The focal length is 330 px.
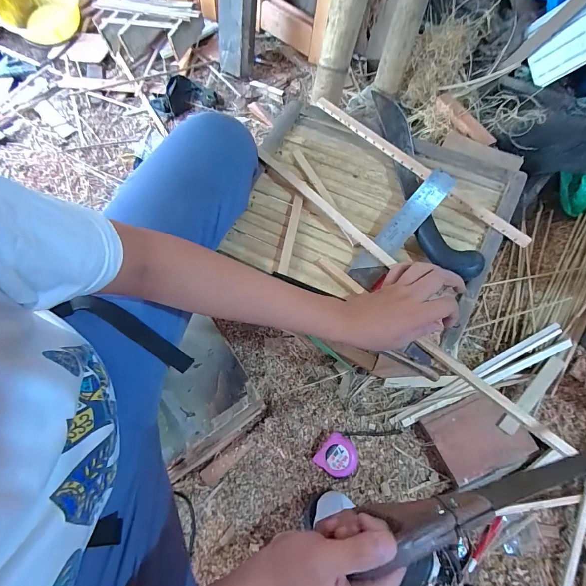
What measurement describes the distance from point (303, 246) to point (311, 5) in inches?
47.56

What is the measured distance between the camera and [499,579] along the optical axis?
0.614m

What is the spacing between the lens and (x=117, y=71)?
1.202 meters

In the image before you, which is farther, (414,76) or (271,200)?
(414,76)

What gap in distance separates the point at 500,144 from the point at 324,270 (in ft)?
2.366

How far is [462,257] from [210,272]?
12.99 inches

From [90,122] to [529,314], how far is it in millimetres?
1414

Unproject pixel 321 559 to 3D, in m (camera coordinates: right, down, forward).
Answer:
(0.022, 0.210, 0.255)

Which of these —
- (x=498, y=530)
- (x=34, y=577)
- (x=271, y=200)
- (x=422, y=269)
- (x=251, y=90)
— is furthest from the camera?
(x=251, y=90)

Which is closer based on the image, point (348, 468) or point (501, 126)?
point (348, 468)

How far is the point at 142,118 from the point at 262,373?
3.070 feet

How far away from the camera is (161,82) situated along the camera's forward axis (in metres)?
1.152

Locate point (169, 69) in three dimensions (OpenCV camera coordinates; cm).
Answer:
(-44.8, -81.0, 120.7)

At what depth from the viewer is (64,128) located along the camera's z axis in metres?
1.094

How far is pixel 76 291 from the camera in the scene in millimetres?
286

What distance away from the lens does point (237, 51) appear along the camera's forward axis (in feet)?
3.554

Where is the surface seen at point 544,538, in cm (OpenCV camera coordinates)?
(49.2, 47.9, 63.2)

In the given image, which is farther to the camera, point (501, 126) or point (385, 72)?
point (385, 72)

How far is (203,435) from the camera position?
0.559m

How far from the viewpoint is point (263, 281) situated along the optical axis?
384mm

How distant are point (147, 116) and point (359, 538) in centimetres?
126.4

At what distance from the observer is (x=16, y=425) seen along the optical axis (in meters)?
0.201

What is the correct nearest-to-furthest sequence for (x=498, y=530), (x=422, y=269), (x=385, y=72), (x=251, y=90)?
(x=422, y=269) < (x=498, y=530) < (x=385, y=72) < (x=251, y=90)
